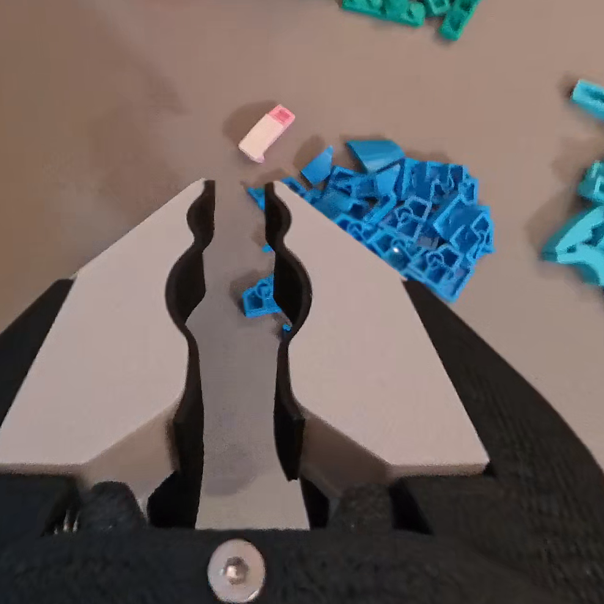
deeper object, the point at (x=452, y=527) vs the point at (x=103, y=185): The point at (x=103, y=185).
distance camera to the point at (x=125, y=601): 2.0 inches.
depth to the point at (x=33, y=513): 2.4 inches.
